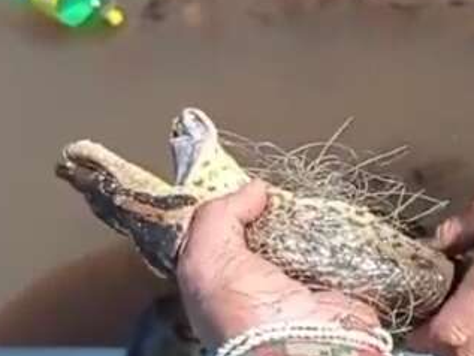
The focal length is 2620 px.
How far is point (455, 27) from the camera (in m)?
1.553
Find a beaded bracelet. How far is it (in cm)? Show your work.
Pixel: (301, 334)
Endpoints: (219, 347), (389, 334)
Apparent span = sqrt((389 - 219)^2 + (347 - 334)^2) = 170 px
Real span ≈ 7.0 cm
Distance from the camera = focal length * real span / apparent span = 2620 * 7.0 / 170 = 107.9 cm
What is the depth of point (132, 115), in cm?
155.3
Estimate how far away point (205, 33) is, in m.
1.568
